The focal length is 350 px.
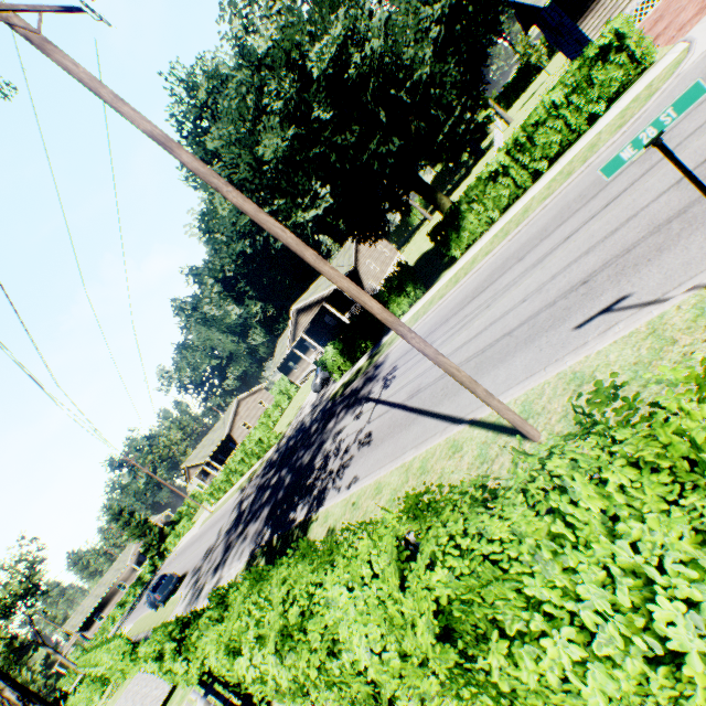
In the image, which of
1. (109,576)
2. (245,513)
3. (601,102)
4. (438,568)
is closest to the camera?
(438,568)

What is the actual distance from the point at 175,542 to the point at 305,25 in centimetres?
6469

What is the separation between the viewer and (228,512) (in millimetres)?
30016

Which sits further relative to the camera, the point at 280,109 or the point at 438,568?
the point at 280,109

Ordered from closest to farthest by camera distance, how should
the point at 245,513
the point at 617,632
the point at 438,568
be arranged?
the point at 617,632, the point at 438,568, the point at 245,513

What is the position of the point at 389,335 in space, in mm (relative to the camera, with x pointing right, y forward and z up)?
(2108, 20141, 976)

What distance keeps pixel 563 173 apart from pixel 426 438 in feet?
36.1

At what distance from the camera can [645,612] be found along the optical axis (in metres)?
1.65

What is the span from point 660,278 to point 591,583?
574cm

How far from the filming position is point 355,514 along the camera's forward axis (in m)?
8.98

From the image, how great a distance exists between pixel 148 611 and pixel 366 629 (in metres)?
40.0

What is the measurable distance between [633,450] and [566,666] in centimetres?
114

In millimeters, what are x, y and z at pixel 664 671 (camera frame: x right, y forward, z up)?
(1485, 1682, -1516)

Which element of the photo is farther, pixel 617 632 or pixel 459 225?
pixel 459 225

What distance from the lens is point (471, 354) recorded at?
9.57 meters

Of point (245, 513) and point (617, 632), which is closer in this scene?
point (617, 632)

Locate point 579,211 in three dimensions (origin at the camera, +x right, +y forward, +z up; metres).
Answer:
(6.21, 9.67, 3.88)

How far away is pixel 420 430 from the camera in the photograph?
30.2ft

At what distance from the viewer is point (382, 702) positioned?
13.3ft

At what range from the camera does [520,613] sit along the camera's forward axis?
6.58ft

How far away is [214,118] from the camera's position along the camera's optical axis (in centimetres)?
5009

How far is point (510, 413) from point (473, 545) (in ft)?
10.3

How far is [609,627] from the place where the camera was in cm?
162
